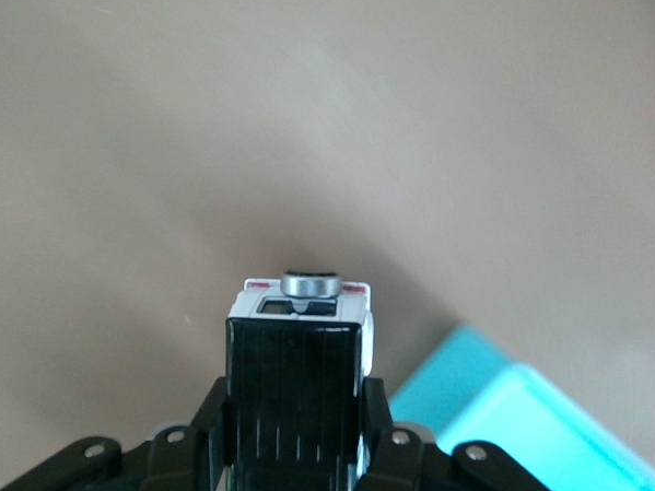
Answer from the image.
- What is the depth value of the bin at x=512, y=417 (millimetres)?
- 346 millimetres
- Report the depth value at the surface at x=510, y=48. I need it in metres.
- 0.301 metres
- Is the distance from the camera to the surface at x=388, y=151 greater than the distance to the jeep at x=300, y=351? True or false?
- true
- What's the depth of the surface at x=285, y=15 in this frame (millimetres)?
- 296 millimetres
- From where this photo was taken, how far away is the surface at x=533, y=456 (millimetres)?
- 353 millimetres
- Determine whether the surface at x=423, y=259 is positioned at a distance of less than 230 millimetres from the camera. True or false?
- false
